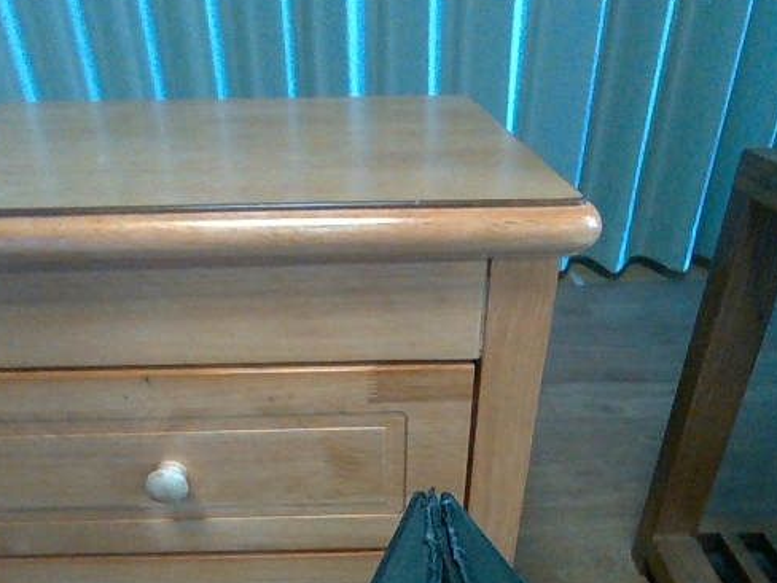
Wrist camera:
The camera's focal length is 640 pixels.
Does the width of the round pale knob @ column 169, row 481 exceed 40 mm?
nope
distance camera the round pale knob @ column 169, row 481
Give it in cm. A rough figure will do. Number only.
38
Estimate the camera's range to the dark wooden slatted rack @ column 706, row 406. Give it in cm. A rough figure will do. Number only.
62
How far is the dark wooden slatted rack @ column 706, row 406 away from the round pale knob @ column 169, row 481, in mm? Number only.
512
